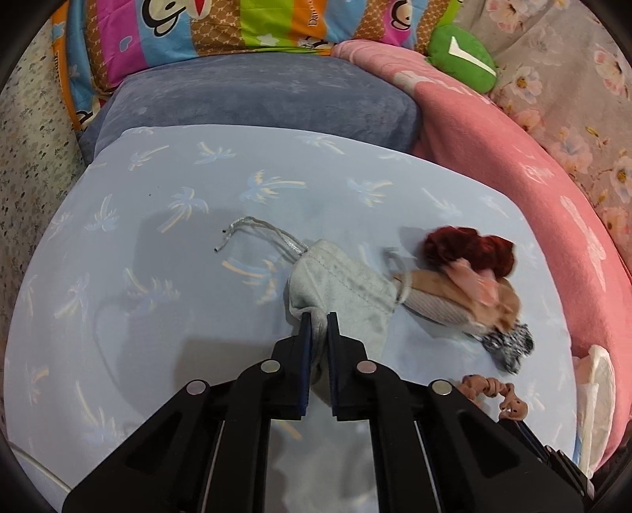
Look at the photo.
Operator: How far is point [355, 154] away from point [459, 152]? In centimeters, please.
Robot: I get 34.6 cm.
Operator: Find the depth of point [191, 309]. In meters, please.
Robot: That's 0.137 m.
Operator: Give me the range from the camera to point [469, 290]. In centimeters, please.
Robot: Close to 13.2 cm.
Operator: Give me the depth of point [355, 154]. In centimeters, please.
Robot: Roughly 26.0 cm.
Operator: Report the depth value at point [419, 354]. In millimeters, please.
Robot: About 150 mm from the camera.
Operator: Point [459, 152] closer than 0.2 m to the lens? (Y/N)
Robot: N.
